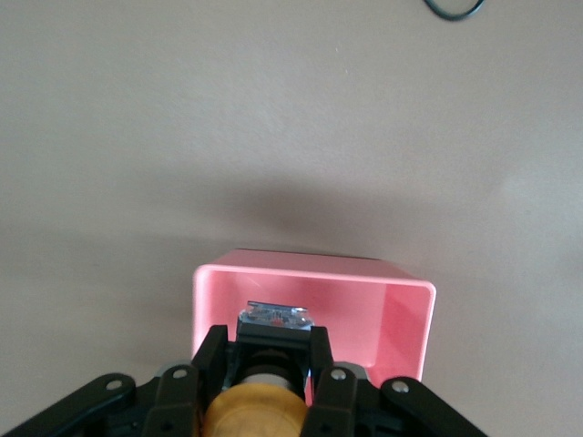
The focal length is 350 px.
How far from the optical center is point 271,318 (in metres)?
0.17

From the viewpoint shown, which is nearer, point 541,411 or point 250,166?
point 250,166

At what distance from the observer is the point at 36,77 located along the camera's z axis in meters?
0.25

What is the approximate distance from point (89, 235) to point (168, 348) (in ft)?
0.36

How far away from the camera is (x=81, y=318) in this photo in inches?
11.01

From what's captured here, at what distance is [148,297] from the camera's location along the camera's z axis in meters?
0.28

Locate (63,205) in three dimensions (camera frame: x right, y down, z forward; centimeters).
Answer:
(-17.5, -1.1, 26.6)

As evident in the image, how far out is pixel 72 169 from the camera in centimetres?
26.2

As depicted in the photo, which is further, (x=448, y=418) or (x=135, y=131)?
(x=135, y=131)

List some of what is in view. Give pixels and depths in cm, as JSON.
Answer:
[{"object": "yellow button", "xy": [256, 410], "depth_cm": 10.9}]

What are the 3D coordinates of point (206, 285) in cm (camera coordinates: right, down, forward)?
(-5.2, 3.9, 21.1)

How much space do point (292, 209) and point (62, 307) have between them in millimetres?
199

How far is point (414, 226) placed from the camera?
0.28m

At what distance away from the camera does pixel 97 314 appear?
280mm

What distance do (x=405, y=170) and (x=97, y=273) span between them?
0.25 meters

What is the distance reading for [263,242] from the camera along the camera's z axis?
0.27 meters

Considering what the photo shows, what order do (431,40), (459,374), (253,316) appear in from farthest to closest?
(459,374) > (431,40) > (253,316)

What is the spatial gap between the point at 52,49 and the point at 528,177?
1.200 feet
